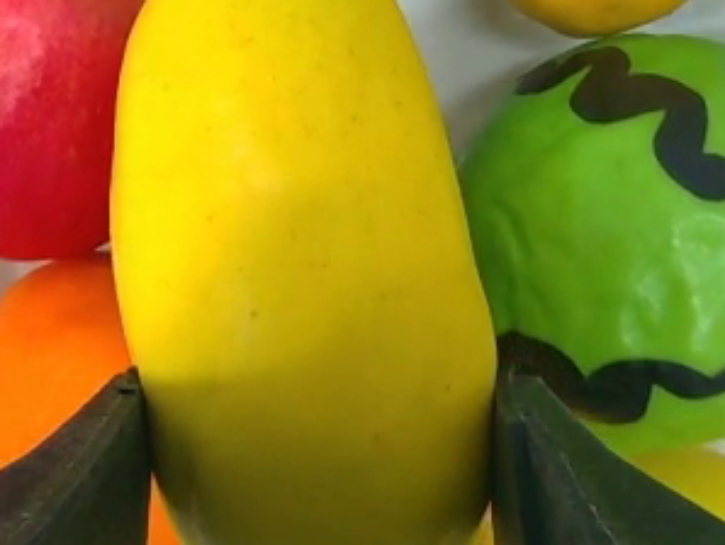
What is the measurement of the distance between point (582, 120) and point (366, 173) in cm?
5.3

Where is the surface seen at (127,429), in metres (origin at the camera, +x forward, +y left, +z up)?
(0.126, 0.031, -0.021)

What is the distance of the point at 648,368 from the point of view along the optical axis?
15.4 cm

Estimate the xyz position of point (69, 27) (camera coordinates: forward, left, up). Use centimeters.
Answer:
(16.1, 4.9, 4.1)

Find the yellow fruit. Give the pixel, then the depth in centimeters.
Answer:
(288, 220), 11.9 centimeters

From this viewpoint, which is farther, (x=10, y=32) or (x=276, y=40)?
(x=10, y=32)

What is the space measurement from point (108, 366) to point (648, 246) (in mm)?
101

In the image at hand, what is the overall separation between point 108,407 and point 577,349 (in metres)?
0.08

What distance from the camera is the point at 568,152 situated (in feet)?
0.52

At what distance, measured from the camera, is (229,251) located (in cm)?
12.1

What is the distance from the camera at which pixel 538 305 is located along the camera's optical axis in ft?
0.52

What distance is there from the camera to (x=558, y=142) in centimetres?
15.9

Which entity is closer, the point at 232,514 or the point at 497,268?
the point at 232,514

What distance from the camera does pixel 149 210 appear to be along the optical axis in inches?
5.00

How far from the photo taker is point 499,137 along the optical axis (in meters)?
0.17

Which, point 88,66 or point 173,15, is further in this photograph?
point 88,66

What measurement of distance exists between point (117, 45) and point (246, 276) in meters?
0.07

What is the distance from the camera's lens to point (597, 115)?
0.516 ft
